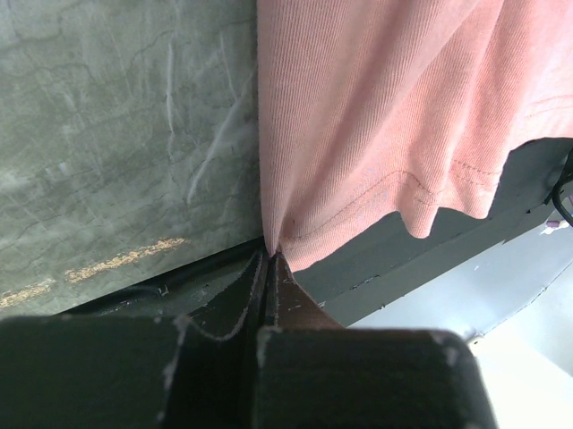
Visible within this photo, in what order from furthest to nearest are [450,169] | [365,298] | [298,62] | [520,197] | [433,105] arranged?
[520,197] > [365,298] > [450,169] > [433,105] > [298,62]

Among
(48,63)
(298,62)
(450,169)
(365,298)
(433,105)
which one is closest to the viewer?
(48,63)

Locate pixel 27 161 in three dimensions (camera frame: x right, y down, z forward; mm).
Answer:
(-62, -13, 83)

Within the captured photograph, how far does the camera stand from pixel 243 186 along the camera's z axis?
123 millimetres

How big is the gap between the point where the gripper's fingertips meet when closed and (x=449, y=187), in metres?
0.091

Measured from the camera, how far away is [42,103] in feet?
0.253

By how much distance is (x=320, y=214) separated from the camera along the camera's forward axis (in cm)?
14.0

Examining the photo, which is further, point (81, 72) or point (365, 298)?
point (365, 298)

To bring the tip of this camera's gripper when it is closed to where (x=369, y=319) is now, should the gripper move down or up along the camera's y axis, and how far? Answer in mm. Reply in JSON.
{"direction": "down", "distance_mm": 61}

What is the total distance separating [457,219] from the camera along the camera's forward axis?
23.0 centimetres

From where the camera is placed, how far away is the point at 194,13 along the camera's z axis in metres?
0.081

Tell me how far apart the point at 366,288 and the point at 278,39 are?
0.559ft

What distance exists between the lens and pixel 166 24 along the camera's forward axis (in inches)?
3.12

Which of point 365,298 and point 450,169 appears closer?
point 450,169

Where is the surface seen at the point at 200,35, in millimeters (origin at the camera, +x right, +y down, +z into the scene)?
(-21, -44, 84)

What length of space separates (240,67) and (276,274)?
0.206 feet

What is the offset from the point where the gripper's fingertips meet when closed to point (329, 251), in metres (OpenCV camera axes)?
(0.026, -0.002, 0.012)

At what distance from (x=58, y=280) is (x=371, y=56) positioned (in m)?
0.120

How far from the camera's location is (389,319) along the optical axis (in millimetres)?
294

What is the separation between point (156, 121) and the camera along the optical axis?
0.093 metres

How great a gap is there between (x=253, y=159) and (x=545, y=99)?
0.163m

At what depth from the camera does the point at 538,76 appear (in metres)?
0.142

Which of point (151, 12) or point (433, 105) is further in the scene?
point (433, 105)

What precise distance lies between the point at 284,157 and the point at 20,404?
94 mm

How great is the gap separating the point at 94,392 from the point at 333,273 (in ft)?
0.553

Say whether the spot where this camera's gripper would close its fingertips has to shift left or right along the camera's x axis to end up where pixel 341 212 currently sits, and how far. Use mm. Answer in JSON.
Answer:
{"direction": "right", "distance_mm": 30}

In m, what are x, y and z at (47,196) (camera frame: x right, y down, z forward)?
(-0.062, -0.005, 0.091)
